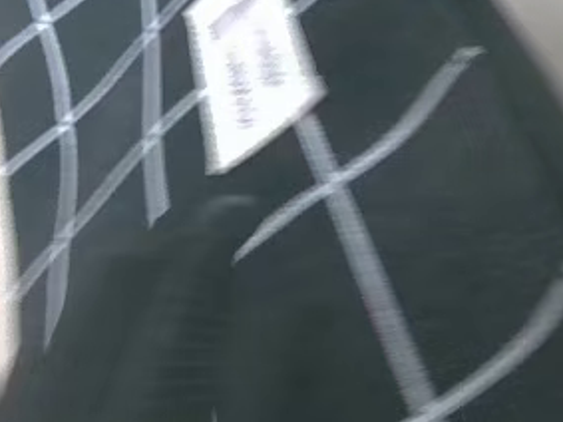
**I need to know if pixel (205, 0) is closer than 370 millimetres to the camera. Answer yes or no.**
yes

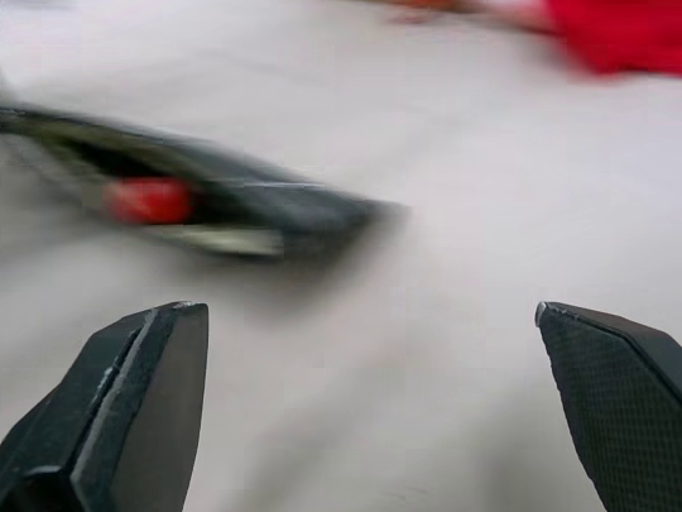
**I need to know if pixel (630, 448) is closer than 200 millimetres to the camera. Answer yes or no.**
yes

